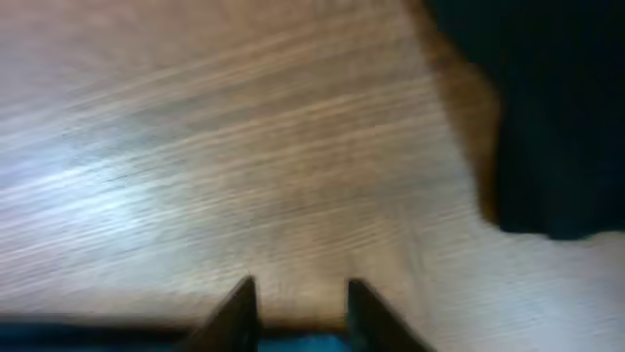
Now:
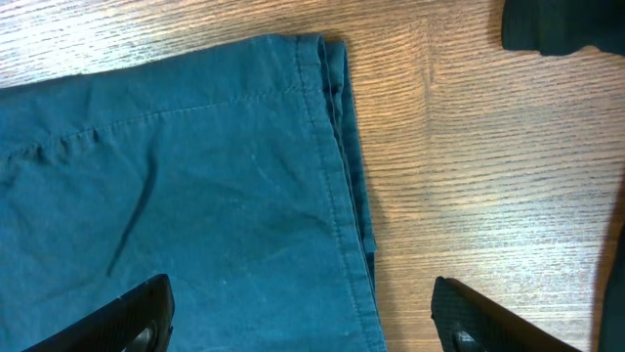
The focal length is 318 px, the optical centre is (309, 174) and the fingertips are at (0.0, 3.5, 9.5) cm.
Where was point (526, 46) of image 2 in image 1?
[527, 231]
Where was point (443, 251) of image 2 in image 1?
out of view
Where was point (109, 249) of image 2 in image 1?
out of view
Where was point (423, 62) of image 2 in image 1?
[407, 250]
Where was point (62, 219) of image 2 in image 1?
out of view
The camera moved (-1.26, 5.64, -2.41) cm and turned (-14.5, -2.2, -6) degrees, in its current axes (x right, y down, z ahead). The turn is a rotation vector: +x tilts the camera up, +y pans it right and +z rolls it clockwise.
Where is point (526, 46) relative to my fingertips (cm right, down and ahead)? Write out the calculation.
Same point in image 1: (527, 231)
Lens distortion: small
With the camera's turn undone = (527, 231) rotated by (14.5, 2.2, 6) degrees = (537, 174)
Parallax in y = 174 − 46 = 128 px
Pixels from centre = 174 − 174 = 0 px
Depth = (focal length × move down − pixels from centre × move ahead) ÷ parallax = (318 × 5.64 − 0 × (-2.41)) ÷ 128 = (1793.52 − 0) ÷ 128 = 1793.52 ÷ 128 = 14.0 cm
Right of the camera ≈ 9.7 cm
Down from the camera ≈ -5.7 cm
From the fingertips = (right, down, depth) − fingertips = (9.7, -5.7, 14.0) − (0.0, 3.5, 9.5) = (9.7, -9.2, 4.5) cm
Between the fingers? no
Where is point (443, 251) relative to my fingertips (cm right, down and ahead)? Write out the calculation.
Same point in image 1: out of view, so can't triangulate
Estimated depth ≈ 18.9 cm
Right of the camera = (x − centre x) × depth ÷ focal length = (443 − 309) × 18.9 ÷ 318 = 8.0 cm
Down from the camera = (y − centre y) × depth ÷ focal length = (251 − 174) × 18.9 ÷ 318 = 4.6 cm
From the fingertips = (right, down, depth) − fingertips = (8.0, 4.6, 18.9) − (0.0, 3.5, 9.5) = (8.0, 1.1, 9.4) cm
Between the fingers? no
